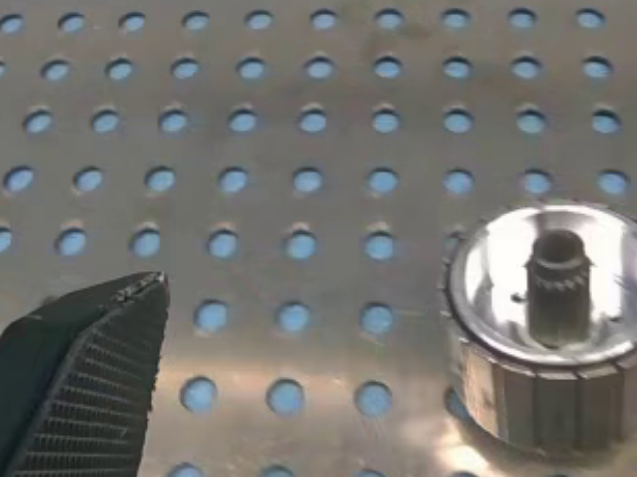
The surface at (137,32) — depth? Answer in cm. 24.9
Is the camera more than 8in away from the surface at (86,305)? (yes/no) no
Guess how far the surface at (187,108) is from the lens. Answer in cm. 23.1
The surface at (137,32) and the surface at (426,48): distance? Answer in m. 0.088
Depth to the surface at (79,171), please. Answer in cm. 22.4
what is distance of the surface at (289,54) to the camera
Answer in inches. 9.3
